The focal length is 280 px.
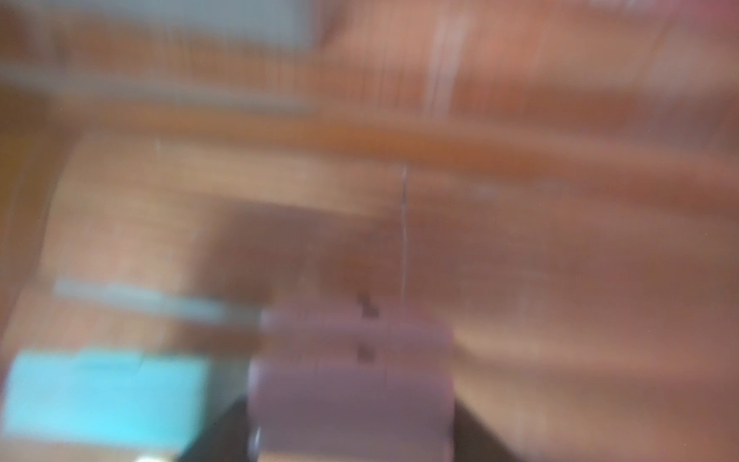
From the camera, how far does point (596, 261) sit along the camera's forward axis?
0.175m

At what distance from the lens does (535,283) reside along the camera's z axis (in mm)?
171

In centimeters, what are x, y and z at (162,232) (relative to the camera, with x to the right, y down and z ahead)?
(-12.6, 0.1, 16.3)

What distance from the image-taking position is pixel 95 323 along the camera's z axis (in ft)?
0.500

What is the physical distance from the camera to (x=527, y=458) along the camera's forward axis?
0.156m

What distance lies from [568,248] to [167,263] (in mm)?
237

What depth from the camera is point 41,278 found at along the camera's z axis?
0.154m

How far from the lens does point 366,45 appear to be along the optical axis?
0.613ft

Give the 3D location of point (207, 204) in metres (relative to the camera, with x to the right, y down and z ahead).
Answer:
(-0.100, -0.015, 0.167)

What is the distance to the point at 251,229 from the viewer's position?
166 millimetres

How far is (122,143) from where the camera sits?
171mm

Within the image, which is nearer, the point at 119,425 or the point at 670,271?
the point at 119,425

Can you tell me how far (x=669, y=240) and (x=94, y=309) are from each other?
33.9 cm

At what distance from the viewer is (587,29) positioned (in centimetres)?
19.8

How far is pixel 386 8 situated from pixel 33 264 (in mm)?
266

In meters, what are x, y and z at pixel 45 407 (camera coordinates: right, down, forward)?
(-0.094, 0.048, 0.075)

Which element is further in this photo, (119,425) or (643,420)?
(643,420)

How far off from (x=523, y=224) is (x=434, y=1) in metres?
0.149

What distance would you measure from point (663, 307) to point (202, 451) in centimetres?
23.3

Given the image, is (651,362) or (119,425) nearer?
(119,425)

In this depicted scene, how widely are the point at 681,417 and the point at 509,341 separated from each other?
0.096 meters
